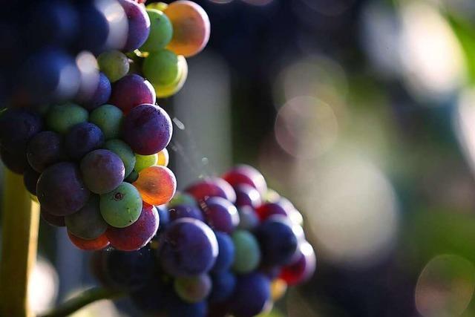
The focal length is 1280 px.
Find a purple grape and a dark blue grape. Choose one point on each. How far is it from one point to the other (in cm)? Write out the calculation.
Purple grape: at (188, 248), depth ≈ 34.2 cm
Dark blue grape: at (224, 252), depth ≈ 36.3 cm
Difference in the image plane ≈ 1.0 cm
Depth difference = 36.3 - 34.2 = 2.1 cm
Total distance = √(difference in the image plane² + depth difference²) = √(1.0² + 2.1²) = 2.3 cm
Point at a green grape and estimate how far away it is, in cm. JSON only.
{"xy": [121, 206], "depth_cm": 28.1}
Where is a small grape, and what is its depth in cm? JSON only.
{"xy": [61, 189], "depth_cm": 28.0}
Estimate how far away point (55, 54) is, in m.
0.25
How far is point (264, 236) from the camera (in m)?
0.38
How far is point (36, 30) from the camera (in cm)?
25.0
